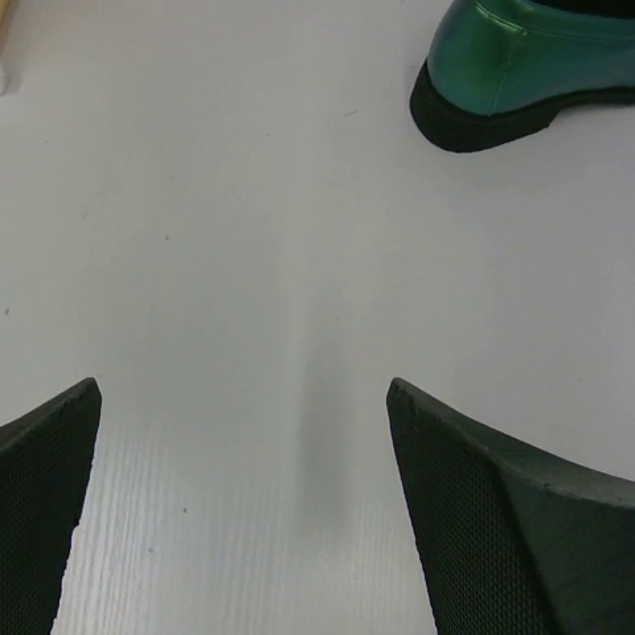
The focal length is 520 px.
If the glossy dark-green loafer stays perfectly still, does the gripper have to move to the right to line up with it? Answer yes or no.
yes

Does moving the gripper forward 300 mm result in the fingertips passing the glossy dark-green loafer? Answer yes or no.
yes

